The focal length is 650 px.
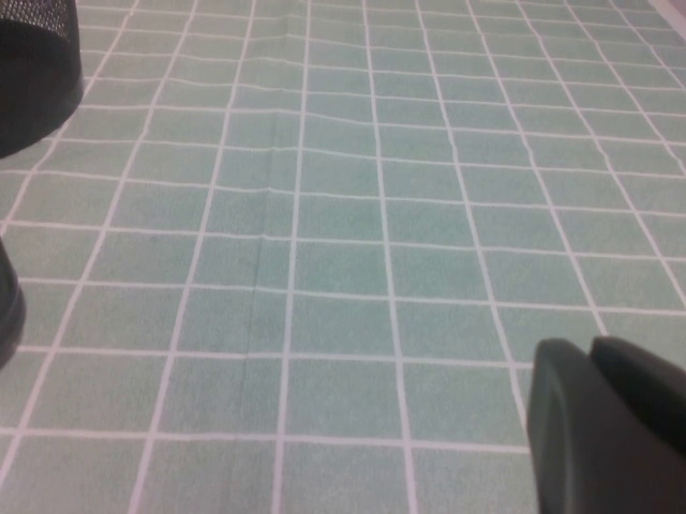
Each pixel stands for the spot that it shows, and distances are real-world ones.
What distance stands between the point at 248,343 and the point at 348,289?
2.34 inches

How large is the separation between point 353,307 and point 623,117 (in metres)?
0.29

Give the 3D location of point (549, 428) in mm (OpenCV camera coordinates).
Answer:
(35, 26, 109)

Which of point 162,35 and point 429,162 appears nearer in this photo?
point 429,162

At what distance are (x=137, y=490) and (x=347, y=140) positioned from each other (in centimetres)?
26.2

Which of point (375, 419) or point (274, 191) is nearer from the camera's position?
point (375, 419)

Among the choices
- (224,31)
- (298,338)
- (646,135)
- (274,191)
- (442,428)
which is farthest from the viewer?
(224,31)

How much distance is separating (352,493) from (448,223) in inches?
6.97

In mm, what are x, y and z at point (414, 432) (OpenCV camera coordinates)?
(30, 65, 264)

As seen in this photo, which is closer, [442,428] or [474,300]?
[442,428]

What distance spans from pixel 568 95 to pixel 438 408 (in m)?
0.32

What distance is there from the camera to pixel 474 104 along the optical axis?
1.565ft

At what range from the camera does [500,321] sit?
0.32 m

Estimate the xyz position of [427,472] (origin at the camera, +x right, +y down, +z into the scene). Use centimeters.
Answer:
(3.3, 7.8, 25.1)

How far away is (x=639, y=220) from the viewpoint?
388 mm

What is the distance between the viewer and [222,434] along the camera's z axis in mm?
256

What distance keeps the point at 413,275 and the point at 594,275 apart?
0.322 ft

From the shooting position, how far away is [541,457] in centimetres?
11.5

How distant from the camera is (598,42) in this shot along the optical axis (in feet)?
1.90

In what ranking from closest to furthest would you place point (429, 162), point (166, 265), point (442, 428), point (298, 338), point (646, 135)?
point (442, 428) < point (298, 338) < point (166, 265) < point (429, 162) < point (646, 135)

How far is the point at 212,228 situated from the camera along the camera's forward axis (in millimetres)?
346

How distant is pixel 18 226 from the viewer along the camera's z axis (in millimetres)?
334

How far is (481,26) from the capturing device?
1.916ft
